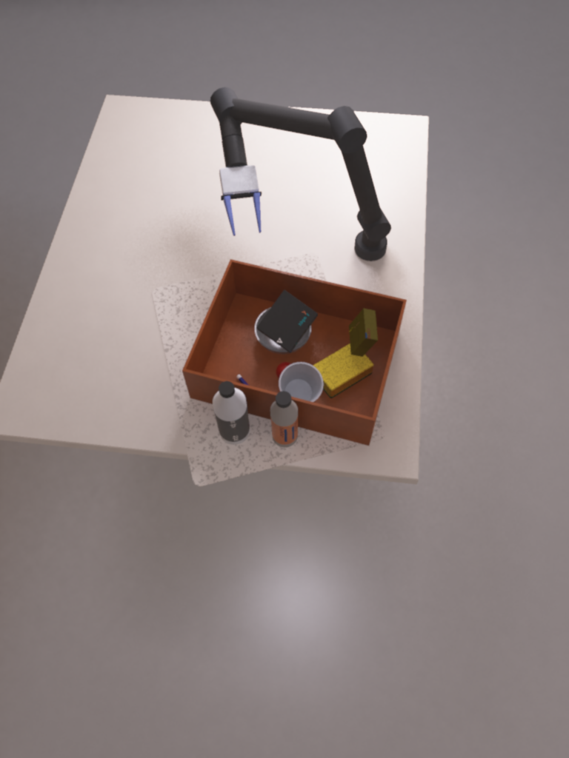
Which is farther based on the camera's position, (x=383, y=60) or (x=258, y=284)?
(x=383, y=60)

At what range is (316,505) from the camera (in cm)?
219.7

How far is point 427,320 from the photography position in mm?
2539

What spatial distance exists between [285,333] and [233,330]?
0.161 m

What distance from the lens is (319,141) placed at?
188.3 centimetres

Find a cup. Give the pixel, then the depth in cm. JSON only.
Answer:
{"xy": [301, 381], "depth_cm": 148.9}

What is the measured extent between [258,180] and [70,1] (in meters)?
2.476

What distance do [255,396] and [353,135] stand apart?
1.774 ft

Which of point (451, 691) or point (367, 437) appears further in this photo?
point (451, 691)

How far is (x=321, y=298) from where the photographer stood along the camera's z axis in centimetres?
154.6

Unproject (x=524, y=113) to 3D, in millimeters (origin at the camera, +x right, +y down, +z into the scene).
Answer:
(1073, -1189, 3073)

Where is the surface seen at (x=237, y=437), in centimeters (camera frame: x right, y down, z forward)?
(-9.7, 12.0, 141.0)

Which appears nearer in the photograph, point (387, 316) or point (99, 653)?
point (387, 316)

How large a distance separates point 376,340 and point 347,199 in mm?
517

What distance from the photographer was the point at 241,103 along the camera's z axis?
145.6cm

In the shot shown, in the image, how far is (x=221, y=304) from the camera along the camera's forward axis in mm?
1529

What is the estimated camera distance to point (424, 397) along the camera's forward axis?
7.810 feet

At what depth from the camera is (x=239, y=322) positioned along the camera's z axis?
1588 mm
